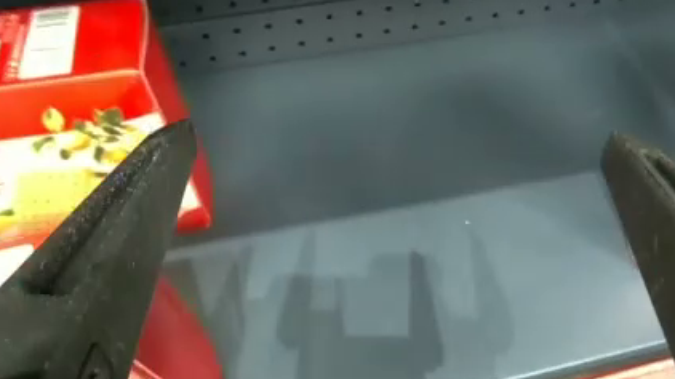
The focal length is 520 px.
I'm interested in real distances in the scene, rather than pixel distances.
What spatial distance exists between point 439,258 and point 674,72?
0.291 meters

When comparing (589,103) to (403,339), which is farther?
(589,103)

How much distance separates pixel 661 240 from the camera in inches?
3.89

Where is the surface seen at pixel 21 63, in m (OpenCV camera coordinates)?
(-0.143, -0.058, 0.240)

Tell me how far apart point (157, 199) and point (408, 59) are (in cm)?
36.8

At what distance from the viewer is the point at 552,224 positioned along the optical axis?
1.175ft

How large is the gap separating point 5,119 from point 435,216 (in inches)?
10.08

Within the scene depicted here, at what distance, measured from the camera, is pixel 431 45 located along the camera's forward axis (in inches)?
17.81

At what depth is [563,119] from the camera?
1.340ft

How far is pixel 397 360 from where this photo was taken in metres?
0.310

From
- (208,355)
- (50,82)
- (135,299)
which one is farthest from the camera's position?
(208,355)

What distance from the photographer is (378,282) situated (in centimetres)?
33.6

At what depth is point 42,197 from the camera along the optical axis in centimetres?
29.3

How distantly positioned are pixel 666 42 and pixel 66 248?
0.535m

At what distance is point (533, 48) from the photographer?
1.487 ft

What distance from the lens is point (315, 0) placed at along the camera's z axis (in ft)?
1.349

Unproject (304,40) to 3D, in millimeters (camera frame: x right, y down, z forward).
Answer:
(-27, -126, 439)

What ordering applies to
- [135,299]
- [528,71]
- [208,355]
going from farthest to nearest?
[528,71]
[208,355]
[135,299]

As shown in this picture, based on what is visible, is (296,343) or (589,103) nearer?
(296,343)

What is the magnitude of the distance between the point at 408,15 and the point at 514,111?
0.121 metres

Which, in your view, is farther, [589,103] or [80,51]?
[589,103]

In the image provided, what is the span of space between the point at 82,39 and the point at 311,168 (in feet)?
0.578

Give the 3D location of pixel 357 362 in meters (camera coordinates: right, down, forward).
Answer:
(0.012, 0.102, 0.310)
